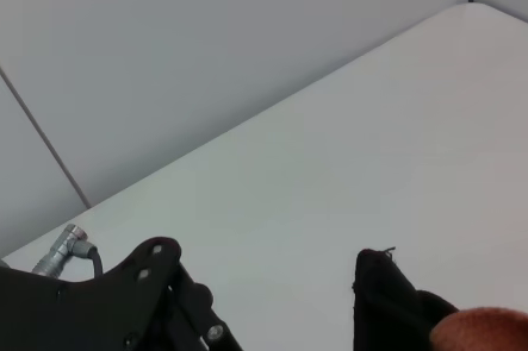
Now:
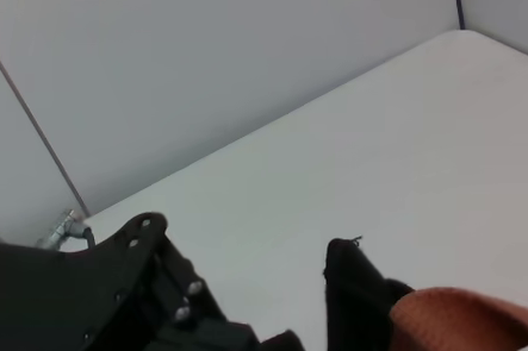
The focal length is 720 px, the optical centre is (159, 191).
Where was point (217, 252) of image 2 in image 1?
[224, 244]
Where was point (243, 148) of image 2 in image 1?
[247, 133]
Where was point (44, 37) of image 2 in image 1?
[37, 25]
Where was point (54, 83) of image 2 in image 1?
[48, 73]
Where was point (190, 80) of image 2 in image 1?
[189, 64]
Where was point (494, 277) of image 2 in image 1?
[514, 265]
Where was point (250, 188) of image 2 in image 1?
[256, 175]
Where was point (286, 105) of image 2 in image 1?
[290, 87]
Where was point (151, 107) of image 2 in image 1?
[151, 94]
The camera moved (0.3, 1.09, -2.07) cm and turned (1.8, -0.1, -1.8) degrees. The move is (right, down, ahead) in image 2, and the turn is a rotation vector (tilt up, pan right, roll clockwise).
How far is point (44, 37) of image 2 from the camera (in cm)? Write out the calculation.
Match in image 1: (37, 25)
Lens distortion: small
Corrected for the turn = (37, 25) rotated by (-1.8, 0.1, 1.8) degrees = (44, 45)
Disparity in y = 45 - 37 = 8 px, too small to triangulate
Depth by eye ~ 59.4 cm
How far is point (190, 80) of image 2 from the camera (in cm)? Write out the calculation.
Match in image 1: (189, 64)
Lens distortion: small
Corrected for the turn = (189, 64) rotated by (-1.8, 0.1, 1.8) degrees = (194, 88)
Disparity in y = 88 - 80 = 8 px, too small to triangulate
Depth by eye ~ 65.6 cm
